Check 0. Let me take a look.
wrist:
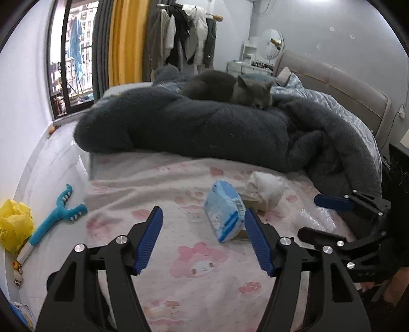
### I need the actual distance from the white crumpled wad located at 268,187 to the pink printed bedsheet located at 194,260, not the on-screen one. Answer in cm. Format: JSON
{"estimate_cm": 15.6}

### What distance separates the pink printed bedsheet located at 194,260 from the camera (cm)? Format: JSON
{"estimate_cm": 17.1}

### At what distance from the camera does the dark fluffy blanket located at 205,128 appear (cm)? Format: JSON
{"estimate_cm": 32.4}

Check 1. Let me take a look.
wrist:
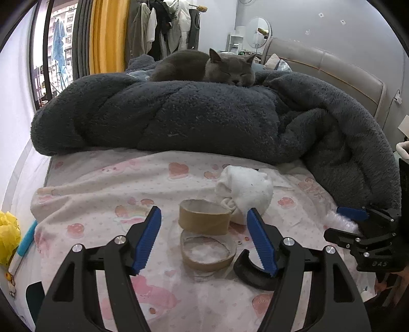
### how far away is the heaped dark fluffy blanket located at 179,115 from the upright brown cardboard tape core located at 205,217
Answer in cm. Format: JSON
{"estimate_cm": 16.7}

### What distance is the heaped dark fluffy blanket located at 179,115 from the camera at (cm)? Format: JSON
{"estimate_cm": 23.4}

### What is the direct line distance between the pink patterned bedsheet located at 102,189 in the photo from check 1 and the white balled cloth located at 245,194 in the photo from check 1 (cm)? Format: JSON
{"estimate_cm": 17.8}

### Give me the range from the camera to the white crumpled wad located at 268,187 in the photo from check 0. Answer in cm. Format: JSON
{"estimate_cm": 23.6}

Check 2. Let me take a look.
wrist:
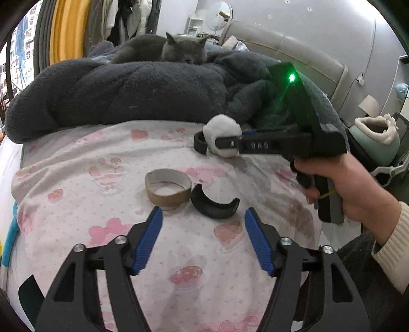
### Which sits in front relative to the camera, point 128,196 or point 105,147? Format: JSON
{"estimate": "point 128,196"}

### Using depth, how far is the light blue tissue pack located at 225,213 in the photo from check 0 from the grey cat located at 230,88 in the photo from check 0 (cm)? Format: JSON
{"estimate_cm": 37.5}

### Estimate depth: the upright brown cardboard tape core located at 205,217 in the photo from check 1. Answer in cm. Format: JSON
{"estimate_cm": 13.2}

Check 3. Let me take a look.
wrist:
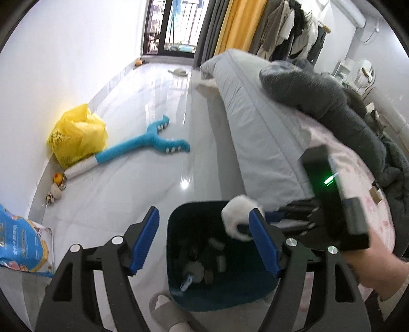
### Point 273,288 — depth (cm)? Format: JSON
{"estimate_cm": 22.8}

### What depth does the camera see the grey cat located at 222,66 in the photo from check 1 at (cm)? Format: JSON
{"estimate_cm": 27.7}

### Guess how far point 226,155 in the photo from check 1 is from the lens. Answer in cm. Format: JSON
{"estimate_cm": 26.3}

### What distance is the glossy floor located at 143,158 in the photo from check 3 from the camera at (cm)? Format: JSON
{"estimate_cm": 69.7}

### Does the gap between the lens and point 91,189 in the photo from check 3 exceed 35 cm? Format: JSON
{"estimate": true}

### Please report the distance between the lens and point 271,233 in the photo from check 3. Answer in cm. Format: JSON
{"estimate_cm": 8.2}

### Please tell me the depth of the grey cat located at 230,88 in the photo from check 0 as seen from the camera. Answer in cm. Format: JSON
{"estimate_cm": 41.7}

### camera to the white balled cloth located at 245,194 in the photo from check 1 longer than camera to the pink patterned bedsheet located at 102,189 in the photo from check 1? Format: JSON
{"estimate": false}

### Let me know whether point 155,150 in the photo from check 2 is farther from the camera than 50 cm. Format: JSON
{"estimate": false}

